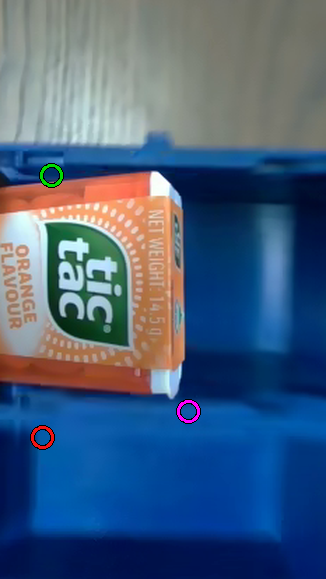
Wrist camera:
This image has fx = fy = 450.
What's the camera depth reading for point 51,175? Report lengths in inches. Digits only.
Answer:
6.4
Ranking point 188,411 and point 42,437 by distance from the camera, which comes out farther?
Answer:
point 42,437
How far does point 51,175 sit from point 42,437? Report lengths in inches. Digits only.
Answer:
5.9
